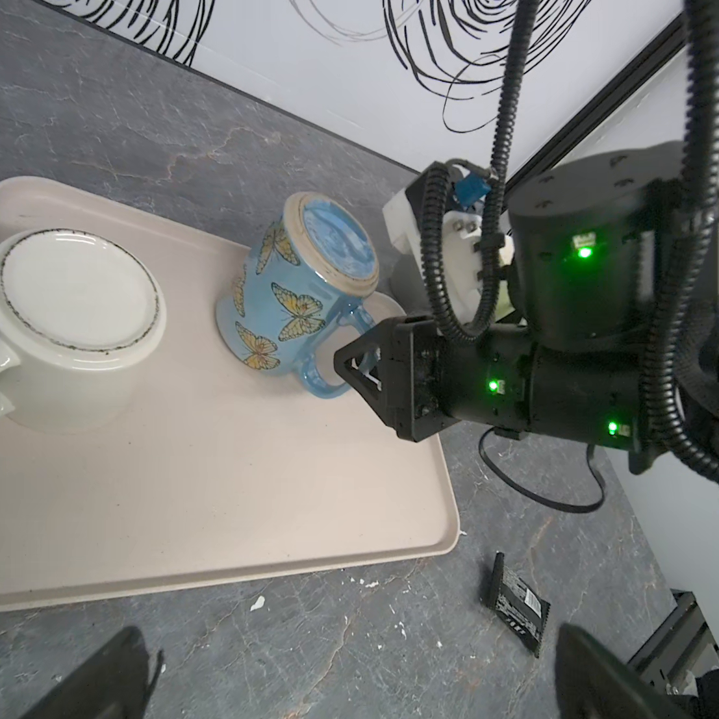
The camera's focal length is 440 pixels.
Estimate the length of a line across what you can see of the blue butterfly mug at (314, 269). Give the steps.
Actual span ≈ 13.4 cm
Endpoints: (270, 374), (342, 206)
Span in pixels = √((342 - 270)² + (374 - 206)²) = 183 px
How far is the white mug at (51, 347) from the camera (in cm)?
23.4
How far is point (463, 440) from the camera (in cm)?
49.9
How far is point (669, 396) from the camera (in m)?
0.17
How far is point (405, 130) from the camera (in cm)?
68.7
